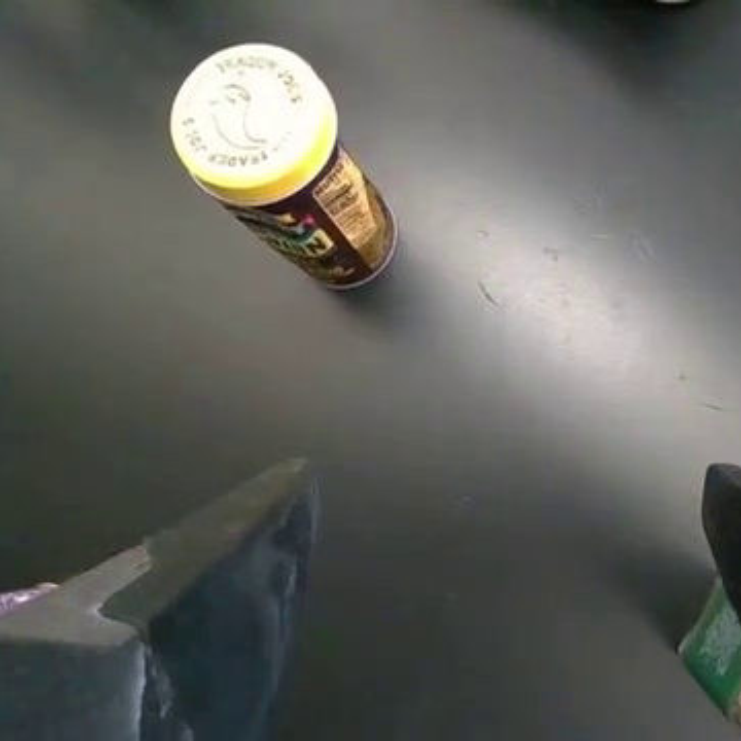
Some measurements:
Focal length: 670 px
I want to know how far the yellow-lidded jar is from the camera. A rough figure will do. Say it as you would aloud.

Two hundred four millimetres

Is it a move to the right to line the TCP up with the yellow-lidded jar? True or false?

False

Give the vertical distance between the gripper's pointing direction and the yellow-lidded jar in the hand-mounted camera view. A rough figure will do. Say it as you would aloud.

Up forty-seven millimetres

